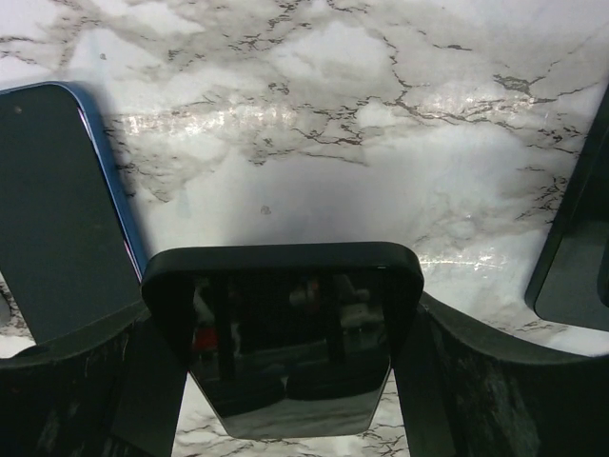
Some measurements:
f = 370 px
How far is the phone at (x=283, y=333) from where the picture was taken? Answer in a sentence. From the viewpoint of this photo, the phone at (x=283, y=333) is 11.0 centimetres away.
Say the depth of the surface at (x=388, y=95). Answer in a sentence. In this image, the depth of the surface at (x=388, y=95) is roughly 14.4 centimetres.
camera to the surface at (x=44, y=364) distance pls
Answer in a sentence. The surface at (x=44, y=364) appears at a camera distance of 6.6 centimetres.
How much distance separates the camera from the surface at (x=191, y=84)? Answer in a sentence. Seen from the camera, the surface at (x=191, y=84) lies at a depth of 14.8 centimetres.
